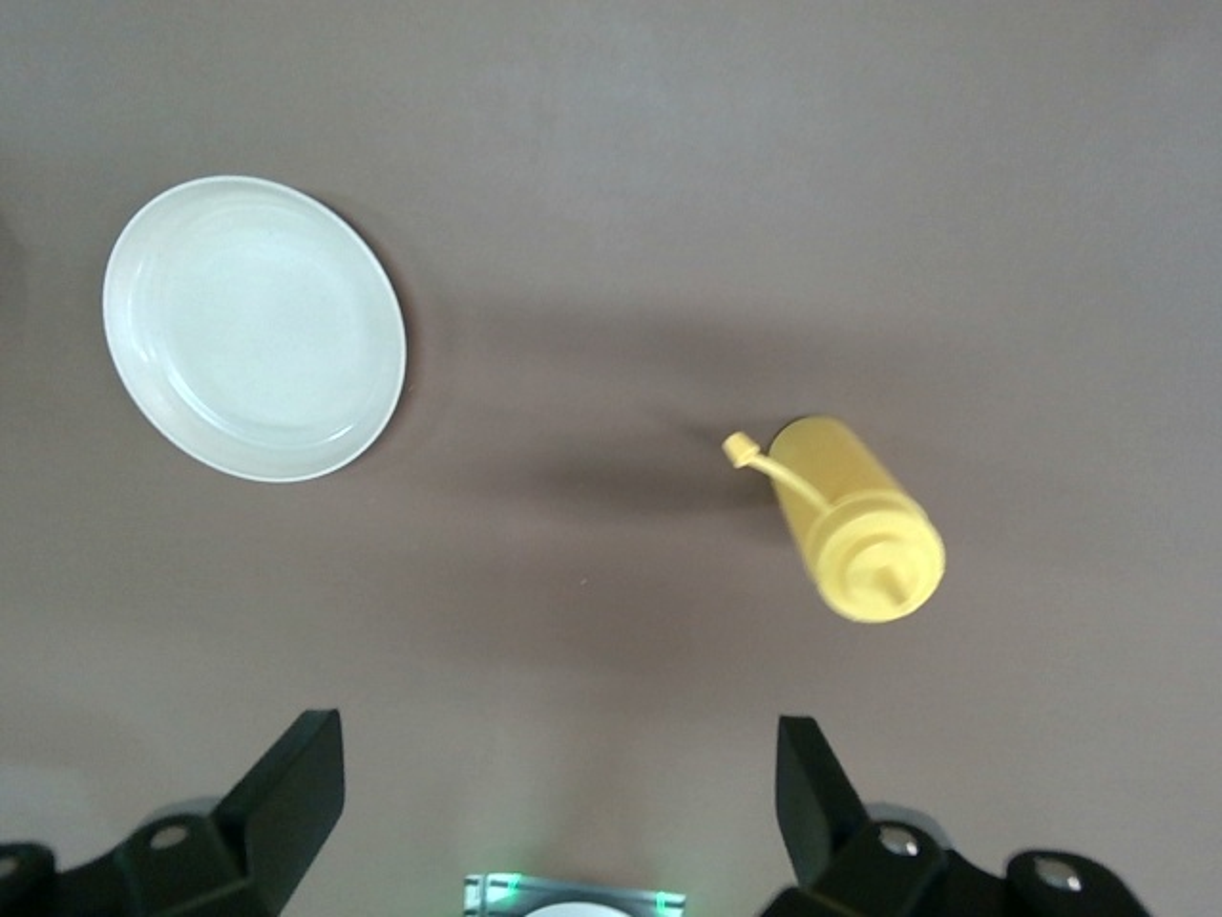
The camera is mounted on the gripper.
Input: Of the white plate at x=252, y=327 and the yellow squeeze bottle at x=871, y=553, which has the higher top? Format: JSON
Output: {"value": "yellow squeeze bottle"}
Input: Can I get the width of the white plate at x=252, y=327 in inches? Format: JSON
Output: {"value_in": 7.8}
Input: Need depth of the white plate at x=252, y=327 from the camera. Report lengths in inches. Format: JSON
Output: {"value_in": 19.5}
